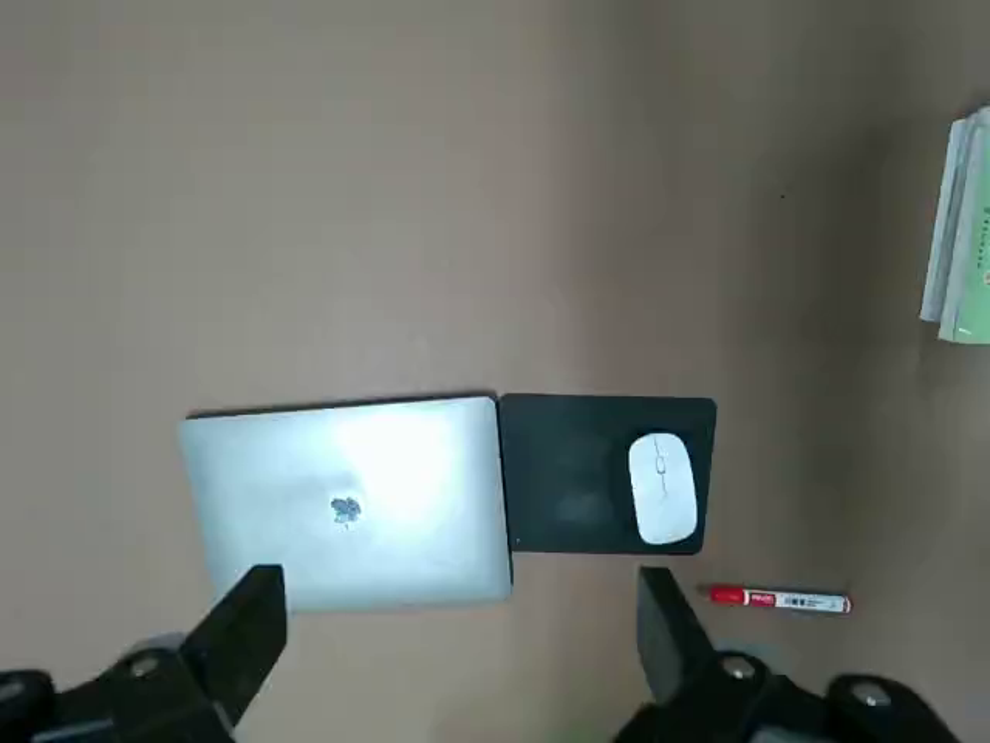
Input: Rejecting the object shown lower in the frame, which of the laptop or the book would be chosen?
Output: The book
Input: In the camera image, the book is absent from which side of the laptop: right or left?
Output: Left
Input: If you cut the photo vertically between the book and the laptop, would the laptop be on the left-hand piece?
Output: Yes
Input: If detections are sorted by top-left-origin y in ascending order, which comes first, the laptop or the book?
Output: The book
